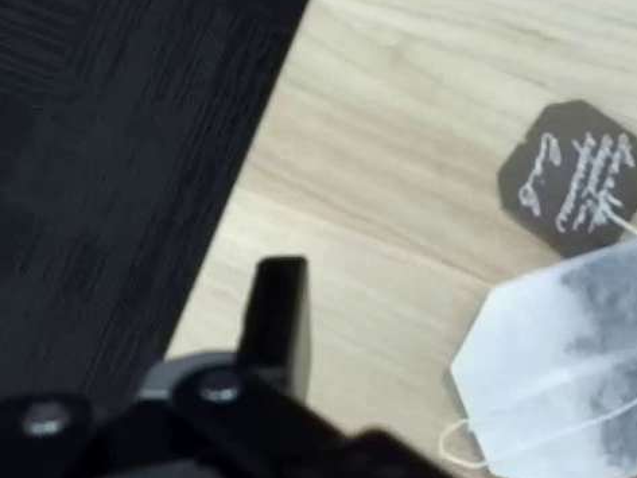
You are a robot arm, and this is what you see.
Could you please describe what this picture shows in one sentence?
A black gripper is seen near the edge of a light wooden surface, with a white teabag and its dark, string-attached tag lying on the right and a dark textured area on the left.
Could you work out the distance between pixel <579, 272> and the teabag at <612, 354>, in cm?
1.7 centimeters
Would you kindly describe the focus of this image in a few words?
Somewhat soft and blurry
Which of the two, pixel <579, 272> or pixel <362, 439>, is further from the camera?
pixel <579, 272>
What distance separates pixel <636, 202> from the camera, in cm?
19.7 centimeters
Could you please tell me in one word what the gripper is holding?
Nothing
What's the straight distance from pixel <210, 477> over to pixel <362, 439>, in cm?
2.0 centimeters
